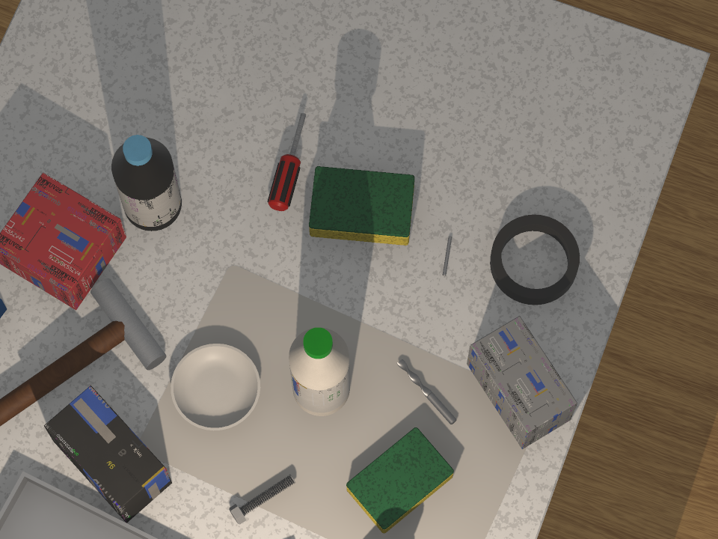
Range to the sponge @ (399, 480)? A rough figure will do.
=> 2.3 metres
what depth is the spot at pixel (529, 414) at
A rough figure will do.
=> 2.2 metres
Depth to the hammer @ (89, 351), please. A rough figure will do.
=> 2.3 metres
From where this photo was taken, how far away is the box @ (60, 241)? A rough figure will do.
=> 2.3 metres
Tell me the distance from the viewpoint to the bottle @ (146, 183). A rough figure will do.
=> 2.2 metres
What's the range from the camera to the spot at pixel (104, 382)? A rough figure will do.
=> 2.3 metres
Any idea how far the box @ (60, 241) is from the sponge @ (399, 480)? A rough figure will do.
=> 0.5 metres
